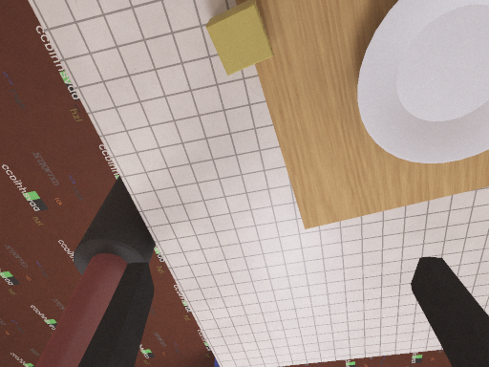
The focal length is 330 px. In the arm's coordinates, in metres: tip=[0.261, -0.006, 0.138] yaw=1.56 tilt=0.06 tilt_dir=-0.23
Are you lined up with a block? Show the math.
Block: at (240, 36)
Where the gripper would land: (259, 62)
Error right in the picture ~ -0.014 m
Error up in the picture ~ 0.028 m
Picture right, in the arm's axes = (cos(yaw), sin(yaw)) = (cos(1.56), sin(1.56)) = (0.011, 1.000)
Picture up, in the arm's axes = (-sin(yaw), cos(yaw)) = (-1.000, 0.011)
Move = error right * picture right + error up * picture up = -0.014 * (0.011, 1.000) + 0.028 * (-1.000, 0.011) = (-0.028, -0.014) m
New position = tip + move = (0.261, -0.006) + (-0.028, -0.014) = (0.233, -0.020) m
Distance to move = sqrt((-0.028)**2 + (-0.014)**2) = 0.031 m
Lined up (within 0.02 m)? 0.031 >= 0.02, so no
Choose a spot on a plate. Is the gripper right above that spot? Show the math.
Plate: at (428, 80)
Where the gripper would land: (259, 62)
Error right in the picture ~ 0.150 m
Error up in the picture ~ -0.016 m
Picture right, in the arm's axes = (cos(yaw), sin(yaw)) = (cos(1.56), sin(1.56)) = (0.011, 1.000)
Picture up, in the arm's axes = (-sin(yaw), cos(yaw)) = (-1.000, 0.011)
Move = error right * picture right + error up * picture up = 0.150 * (0.011, 1.000) + (-0.016) * (-1.000, 0.011) = (0.018, 0.150) m
New position = tip + move = (0.261, -0.006) + (0.018, 0.150) = (0.279, 0.144) m
Distance to move = sqrt(0.018**2 + 0.150**2) = 0.151 m
Lined up (within 0.02 m)? 0.151 >= 0.02, so no
